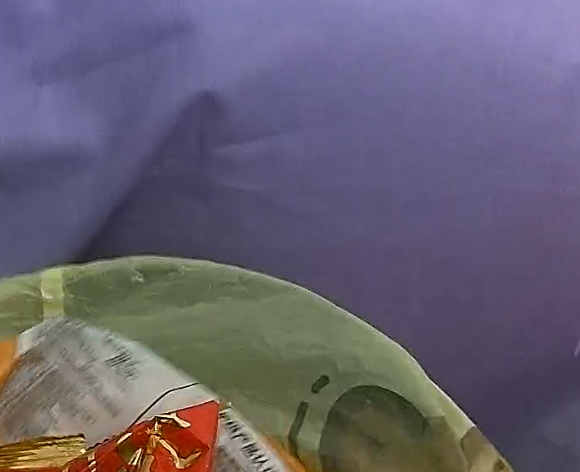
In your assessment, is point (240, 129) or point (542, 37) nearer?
point (240, 129)

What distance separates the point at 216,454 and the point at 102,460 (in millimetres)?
31

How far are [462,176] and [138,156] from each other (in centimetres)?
17.3

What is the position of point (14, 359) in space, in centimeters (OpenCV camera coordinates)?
(-9.2, 3.9, 15.2)

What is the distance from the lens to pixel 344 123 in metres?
0.25

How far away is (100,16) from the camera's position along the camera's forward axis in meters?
0.24

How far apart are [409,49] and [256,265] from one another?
14.2 centimetres

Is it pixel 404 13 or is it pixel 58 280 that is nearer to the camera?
pixel 58 280

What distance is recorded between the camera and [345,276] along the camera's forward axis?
0.27m

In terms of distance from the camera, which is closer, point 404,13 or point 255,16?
point 255,16

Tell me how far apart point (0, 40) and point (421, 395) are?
0.888 ft

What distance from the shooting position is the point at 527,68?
0.946 feet

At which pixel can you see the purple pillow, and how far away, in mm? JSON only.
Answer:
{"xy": [332, 126], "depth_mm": 249}

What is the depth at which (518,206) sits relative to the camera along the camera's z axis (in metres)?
0.30

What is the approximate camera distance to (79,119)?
0.778 ft

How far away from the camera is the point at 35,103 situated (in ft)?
0.79

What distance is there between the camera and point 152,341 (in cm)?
16.6

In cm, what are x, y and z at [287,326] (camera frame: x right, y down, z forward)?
(-0.1, 2.8, 15.8)
